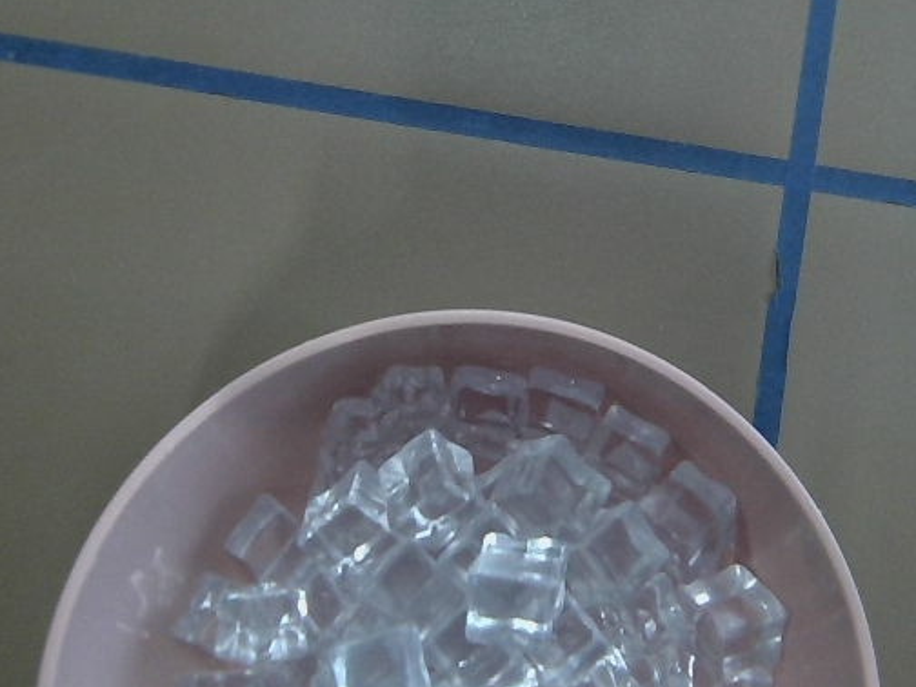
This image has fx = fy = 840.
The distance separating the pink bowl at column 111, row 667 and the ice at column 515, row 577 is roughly 109mm.
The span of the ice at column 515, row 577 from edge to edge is 27mm.
